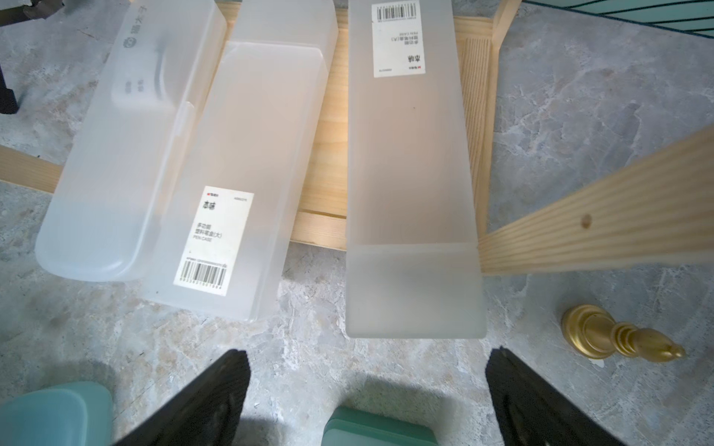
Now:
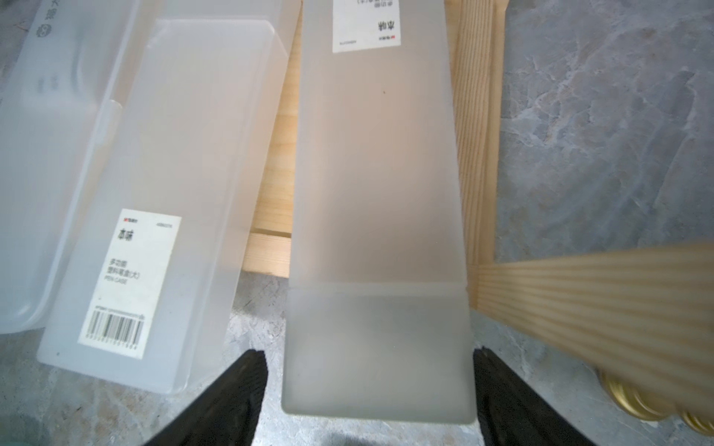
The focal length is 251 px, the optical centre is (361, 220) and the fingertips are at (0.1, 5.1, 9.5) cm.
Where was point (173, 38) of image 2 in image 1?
[242, 57]
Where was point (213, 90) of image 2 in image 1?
[275, 99]
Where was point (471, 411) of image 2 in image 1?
[483, 330]
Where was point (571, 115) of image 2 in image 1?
[547, 132]
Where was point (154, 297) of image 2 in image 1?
[234, 251]
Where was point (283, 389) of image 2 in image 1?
[347, 320]
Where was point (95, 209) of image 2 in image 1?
[185, 185]
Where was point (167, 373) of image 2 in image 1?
[245, 307]
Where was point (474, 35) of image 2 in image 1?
[475, 68]
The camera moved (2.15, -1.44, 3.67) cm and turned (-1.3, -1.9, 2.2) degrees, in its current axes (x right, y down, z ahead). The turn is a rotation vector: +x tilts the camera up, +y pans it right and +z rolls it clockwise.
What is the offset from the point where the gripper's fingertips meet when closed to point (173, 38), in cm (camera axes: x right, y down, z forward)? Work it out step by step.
Same point in image 1: (242, 57)
Lens distortion: small
With the camera's turn undone = (242, 57) rotated by (1.3, 1.9, -2.2) degrees = (244, 56)
Disparity in x = 244 - 173 = 71 px
Pixels from centre = 244 - 361 = -117 px
Depth = (focal length * move right - pixels from centre * move ahead) / disparity = (251 * 2.15 - (-117) * 3.67) / 71 = (539.65 - (-429.39)) / 71 = 969.04 / 71 = 13.6 cm
Right of the camera ~ -10.3 cm
Down from the camera ~ -9.2 cm
From the fingertips = (right, down, depth) - fingertips = (-10.3, -9.2, 13.6) - (0.1, 5.1, 9.5) = (-10.4, -14.3, 4.1) cm
Is that point where the fingertips would close? no
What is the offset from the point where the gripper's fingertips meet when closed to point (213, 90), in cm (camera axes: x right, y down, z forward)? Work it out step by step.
Same point in image 1: (275, 99)
Lens distortion: small
With the camera's turn undone = (275, 99) rotated by (1.3, 1.9, -2.2) degrees = (279, 97)
Disparity in x = 279 - 213 = 66 px
Pixels from centre = 279 - 361 = -82 px
Depth = (focal length * move right - pixels from centre * move ahead) / disparity = (251 * 2.15 - (-82) * 3.67) / 66 = (539.65 - (-300.94)) / 66 = 840.59 / 66 = 12.7 cm
Right of the camera ~ -7.5 cm
Down from the camera ~ -6.1 cm
From the fingertips = (right, down, depth) - fingertips = (-7.5, -6.1, 12.7) - (0.1, 5.1, 9.5) = (-7.6, -11.2, 3.2) cm
Is that point where the fingertips would close? no
